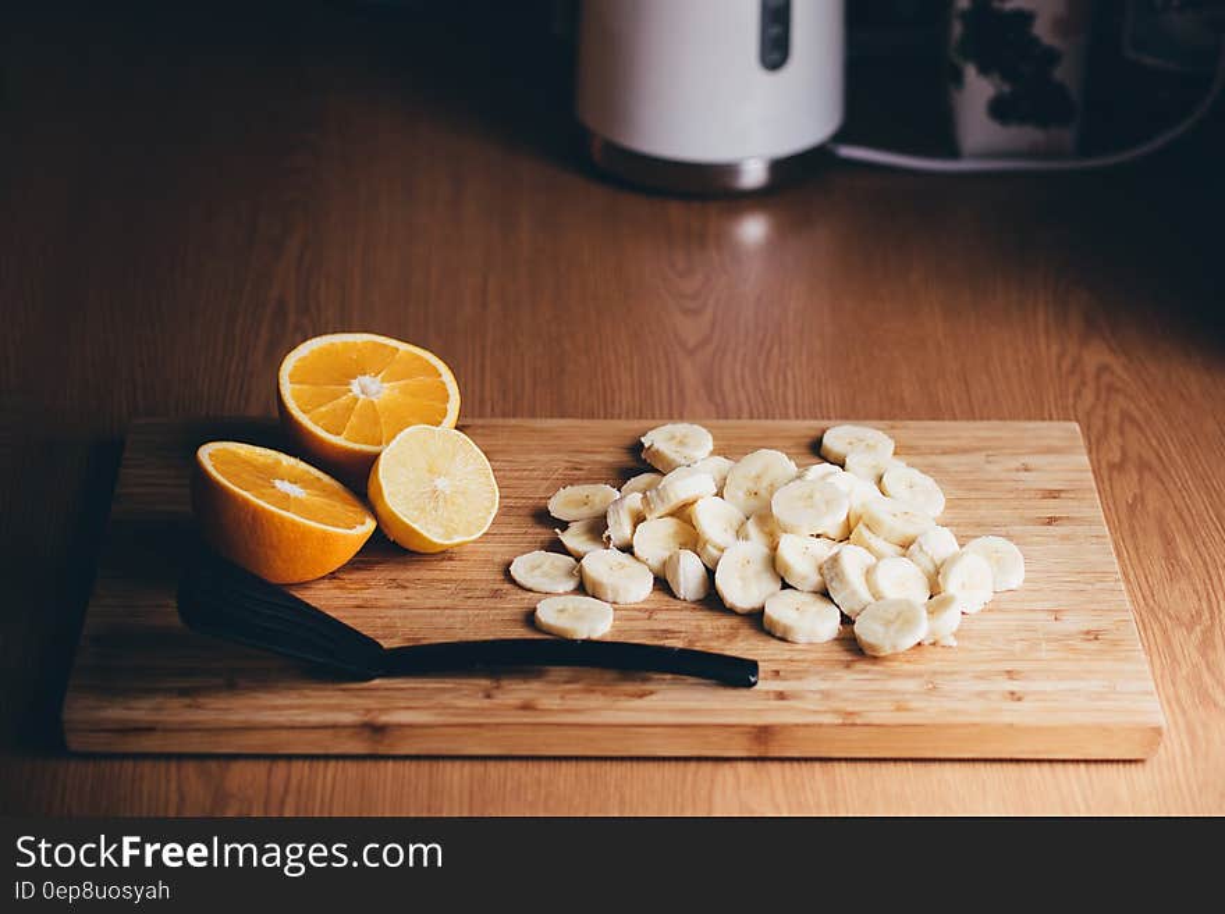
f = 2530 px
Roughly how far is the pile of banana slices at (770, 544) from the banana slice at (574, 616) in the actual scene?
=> Approximately 9.5 centimetres.
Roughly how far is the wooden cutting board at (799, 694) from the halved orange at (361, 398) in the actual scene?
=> Approximately 24.6 centimetres.
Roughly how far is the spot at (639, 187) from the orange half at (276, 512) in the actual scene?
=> Approximately 47.9 centimetres.
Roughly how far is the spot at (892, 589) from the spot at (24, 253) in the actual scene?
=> Approximately 57.5 centimetres.
